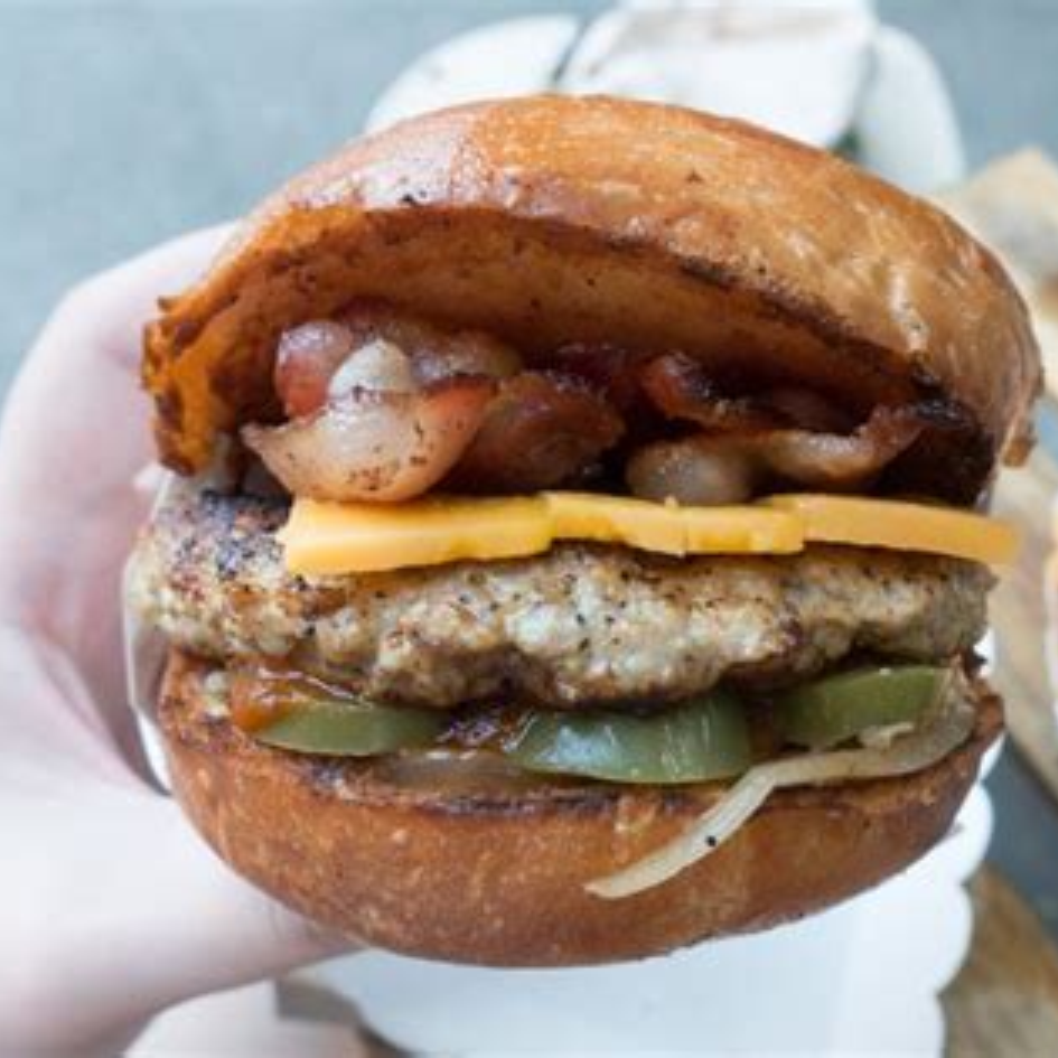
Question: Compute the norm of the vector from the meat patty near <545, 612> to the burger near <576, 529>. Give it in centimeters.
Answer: 1.0 centimeters

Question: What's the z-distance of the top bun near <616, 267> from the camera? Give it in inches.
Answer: 11.9 inches

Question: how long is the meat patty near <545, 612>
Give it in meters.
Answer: 0.099 meters

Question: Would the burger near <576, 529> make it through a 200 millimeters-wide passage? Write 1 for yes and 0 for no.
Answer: 1

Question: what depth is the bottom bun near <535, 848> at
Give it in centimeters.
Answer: 30.6 centimeters

